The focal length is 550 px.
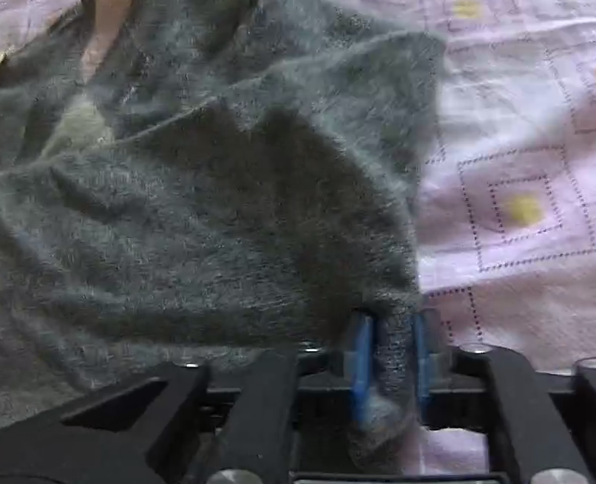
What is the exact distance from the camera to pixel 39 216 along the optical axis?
0.197 meters

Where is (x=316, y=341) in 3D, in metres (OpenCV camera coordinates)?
(0.005, 0.028, 0.157)

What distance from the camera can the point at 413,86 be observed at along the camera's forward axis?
0.573ft

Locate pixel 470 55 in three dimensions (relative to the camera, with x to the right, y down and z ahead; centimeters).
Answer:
(5.9, -6.5, 17.9)

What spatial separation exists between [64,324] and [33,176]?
0.203ft

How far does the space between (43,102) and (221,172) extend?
108mm

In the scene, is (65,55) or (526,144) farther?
(65,55)

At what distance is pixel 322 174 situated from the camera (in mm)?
163

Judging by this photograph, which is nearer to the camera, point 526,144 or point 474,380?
point 474,380

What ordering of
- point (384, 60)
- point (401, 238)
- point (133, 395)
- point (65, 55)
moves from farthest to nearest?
point (65, 55) > point (384, 60) > point (401, 238) > point (133, 395)

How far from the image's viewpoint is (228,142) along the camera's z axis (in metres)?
0.179

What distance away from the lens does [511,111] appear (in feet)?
0.553

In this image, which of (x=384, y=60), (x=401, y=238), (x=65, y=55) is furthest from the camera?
(x=65, y=55)

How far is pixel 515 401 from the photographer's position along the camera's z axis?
7.5 centimetres

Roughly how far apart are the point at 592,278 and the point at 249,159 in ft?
0.368

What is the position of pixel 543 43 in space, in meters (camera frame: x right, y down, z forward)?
(0.085, -0.070, 0.172)

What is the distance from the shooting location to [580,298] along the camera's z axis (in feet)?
0.480

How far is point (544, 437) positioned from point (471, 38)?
15.6 centimetres

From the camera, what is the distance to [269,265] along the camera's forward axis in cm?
16.8

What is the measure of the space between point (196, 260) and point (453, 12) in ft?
0.418

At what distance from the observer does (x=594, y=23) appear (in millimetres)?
168

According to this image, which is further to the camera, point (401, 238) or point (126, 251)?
point (126, 251)

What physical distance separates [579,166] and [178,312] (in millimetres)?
135
